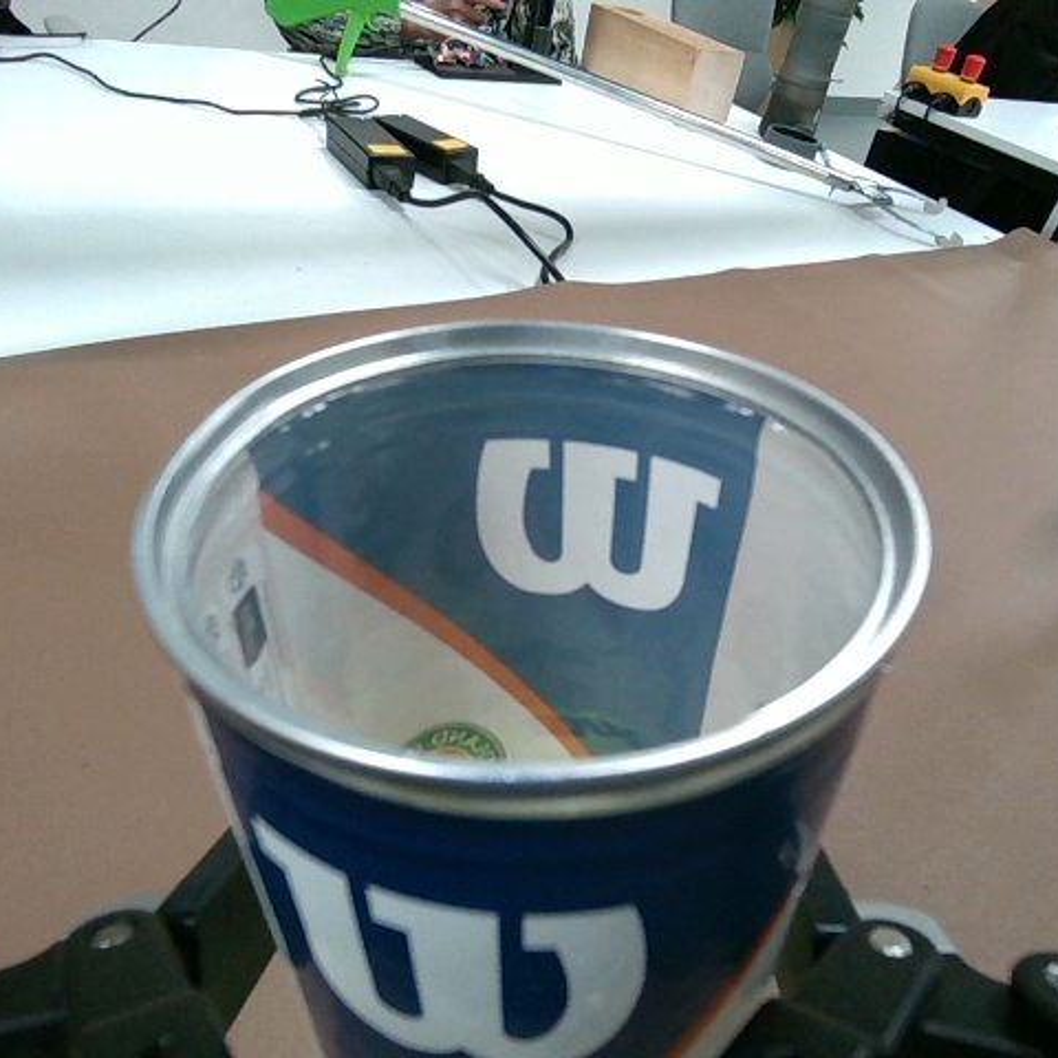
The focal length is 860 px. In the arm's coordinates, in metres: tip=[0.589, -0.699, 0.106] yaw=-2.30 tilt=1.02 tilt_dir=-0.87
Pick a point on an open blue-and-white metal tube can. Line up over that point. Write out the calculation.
Open blue-and-white metal tube can: pixel (530, 728)
Spot straight below the gripper: (528, 861)
Error right in the image ≈ -0.005 m
Error up in the image ≈ 0.007 m
Image right, in the arm's axes = (cos(yaw), sin(yaw)) = (cos(-2.30), sin(-2.30)) = (-0.666, -0.746)
Image up, in the arm's axes = (-sin(yaw), cos(yaw)) = (0.746, -0.666)
Move = error right × image right + error up × image up = -0.005 × (-0.666, -0.746) + 0.007 × (0.746, -0.666) = (0.009, -0.001) m
Target = tip + move = (0.589, -0.699) + (0.009, -0.001) = (0.598, -0.700) m
Length of the move = √(0.009² + (-0.001)²) = 0.009 m
Already lined up (within 0.02 m)? 0.009 < 0.02, so yes
